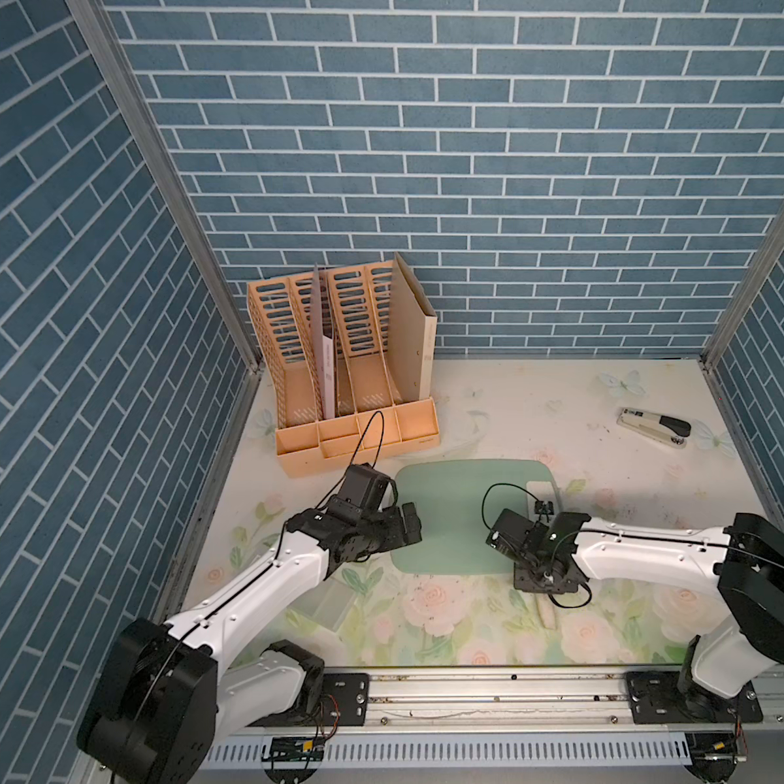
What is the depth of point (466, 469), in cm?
104.8
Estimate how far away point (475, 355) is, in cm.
127.9
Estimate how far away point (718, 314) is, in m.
1.185
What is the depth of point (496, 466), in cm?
104.3
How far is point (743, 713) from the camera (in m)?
0.738
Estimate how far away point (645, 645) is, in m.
0.810
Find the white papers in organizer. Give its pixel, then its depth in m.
(324, 347), 0.861 m
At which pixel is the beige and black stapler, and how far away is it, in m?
(671, 432), 1.051 m
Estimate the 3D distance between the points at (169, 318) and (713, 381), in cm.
127.1
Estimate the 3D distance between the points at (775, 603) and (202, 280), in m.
1.143
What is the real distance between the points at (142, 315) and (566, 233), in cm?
81.8
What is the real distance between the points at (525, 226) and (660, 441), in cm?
55.3
